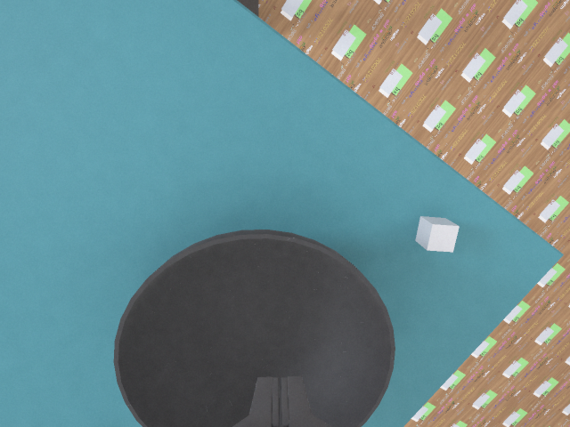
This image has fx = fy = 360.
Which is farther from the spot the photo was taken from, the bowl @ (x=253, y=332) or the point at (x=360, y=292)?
Probably the bowl @ (x=253, y=332).
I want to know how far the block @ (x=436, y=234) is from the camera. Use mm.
It's roughly 286 mm from the lens.
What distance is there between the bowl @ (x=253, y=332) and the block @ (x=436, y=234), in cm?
Close to 17.9 cm.
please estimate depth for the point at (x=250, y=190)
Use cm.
Estimated at 28.9 cm.
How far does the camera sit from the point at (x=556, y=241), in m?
The point at (x=556, y=241) sits about 1.285 m away.
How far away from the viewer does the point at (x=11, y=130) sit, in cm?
26.4 cm, roughly.
